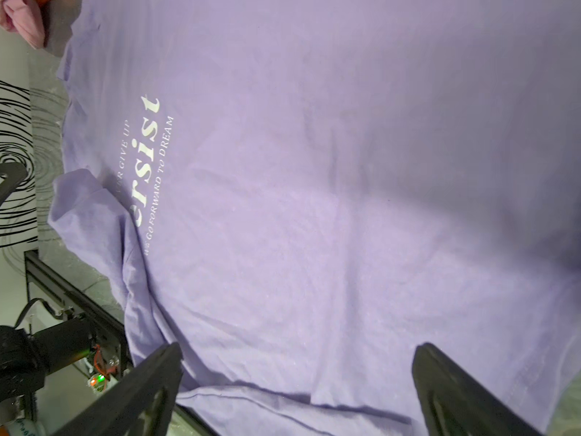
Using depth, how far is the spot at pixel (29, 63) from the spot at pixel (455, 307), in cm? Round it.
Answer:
Around 74 centimeters.
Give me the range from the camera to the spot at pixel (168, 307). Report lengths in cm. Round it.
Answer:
Around 32 centimeters.
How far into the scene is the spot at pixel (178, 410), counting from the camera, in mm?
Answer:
Around 327 millimeters.
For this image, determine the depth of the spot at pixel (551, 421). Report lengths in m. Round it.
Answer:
Around 0.14 meters.
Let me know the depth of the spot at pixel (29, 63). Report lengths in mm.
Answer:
Around 463 millimeters.
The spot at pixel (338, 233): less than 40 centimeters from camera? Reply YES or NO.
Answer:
YES.
